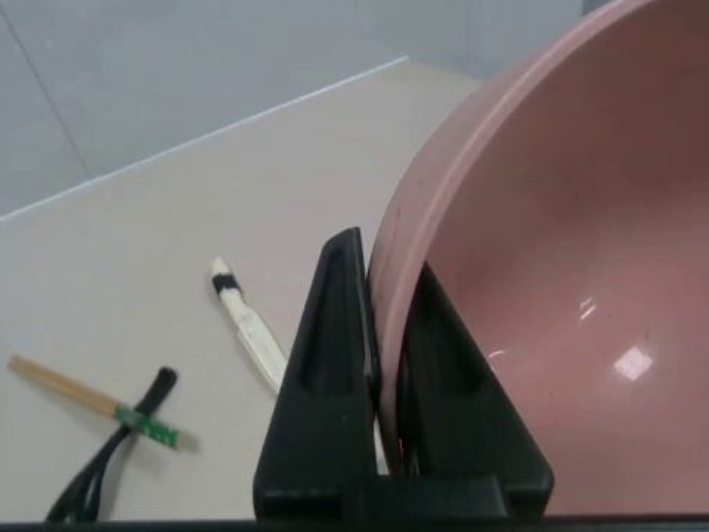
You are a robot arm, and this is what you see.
Query: how far is the spot at column 108, row 368 from the spot at column 449, row 274 in real life
Result: They're about 38.7 cm apart.
Query: Guess how far the spot at column 449, row 274 is from the lens.
Result: Roughly 13.7 cm.
Query: Depth to the spot at column 531, row 300, please.
Result: I'd estimate 15.4 cm.
Query: Estimate the extra distance from the camera to the spot at column 216, row 392 compared with the spot at column 519, row 241.
Result: 25.5 cm farther.
